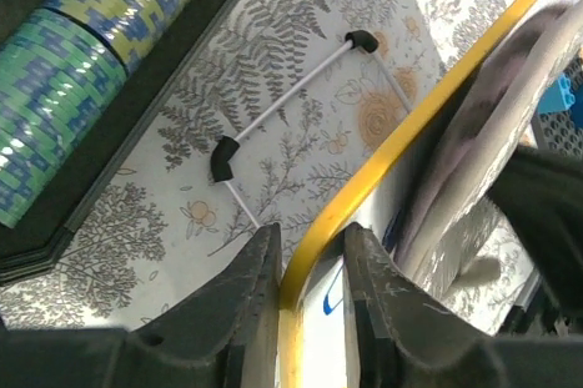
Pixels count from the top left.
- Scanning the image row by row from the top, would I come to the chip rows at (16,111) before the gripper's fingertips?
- Yes
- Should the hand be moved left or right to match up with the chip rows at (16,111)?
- Left
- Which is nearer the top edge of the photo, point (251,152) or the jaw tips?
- Point (251,152)
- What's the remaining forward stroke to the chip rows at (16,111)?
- 1.7 in
